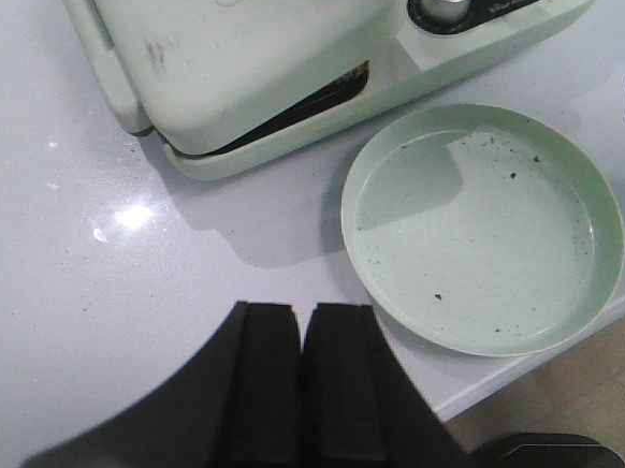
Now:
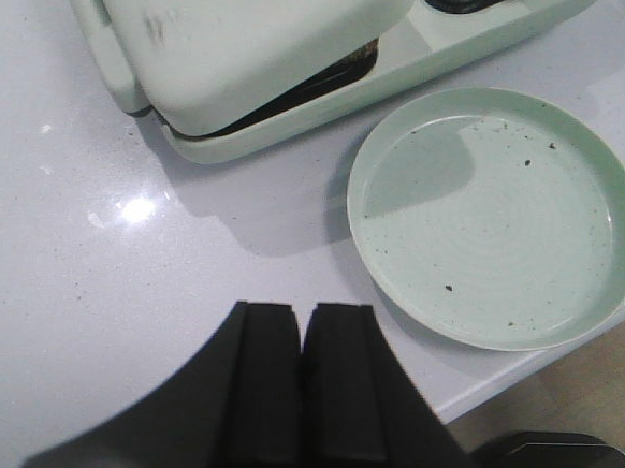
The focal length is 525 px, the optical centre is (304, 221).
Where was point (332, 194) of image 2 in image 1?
[326, 207]
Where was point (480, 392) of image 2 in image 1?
[469, 396]
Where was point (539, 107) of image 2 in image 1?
[524, 122]
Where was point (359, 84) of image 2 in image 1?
[351, 103]
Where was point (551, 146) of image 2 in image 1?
[535, 159]
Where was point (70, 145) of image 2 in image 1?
[74, 162]
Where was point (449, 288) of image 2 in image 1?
[438, 296]
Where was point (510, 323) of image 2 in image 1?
[497, 330]
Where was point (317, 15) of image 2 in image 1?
[310, 41]
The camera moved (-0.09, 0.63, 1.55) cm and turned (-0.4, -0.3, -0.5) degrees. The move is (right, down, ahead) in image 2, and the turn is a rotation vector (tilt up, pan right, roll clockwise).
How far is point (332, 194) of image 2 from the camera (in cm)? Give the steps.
In image 1: (326, 207)
Lens distortion: small
Corrected for the turn = (326, 207) rotated by (0.4, 0.3, 0.5) degrees = (329, 204)
Disparity in y = 204 - 194 = 10 px
Pixels from centre = 204 - 221 = -17 px
Depth = (focal length * move down - pixels from centre * move ahead) / disparity = (525 * 0.63 - (-17) * 1.55) / 10 = (330.75 - (-26.35)) / 10 = 357.1 / 10 = 35.7 cm
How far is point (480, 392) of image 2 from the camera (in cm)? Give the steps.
In image 1: (469, 396)
Lens distortion: small
Corrected for the turn = (469, 396) rotated by (0.4, 0.3, 0.5) degrees = (470, 394)
Disparity in x = 470 - 480 = -10 px
Pixels from centre = 470 - 304 = 166 px
Depth = (focal length * move right - pixels from centre * move ahead) / disparity = (525 * (-0.09) - 166 * 1.55) / (-10) = (-47.25 - 257.3) / (-10) = -304.55 / (-10) = 30.5 cm
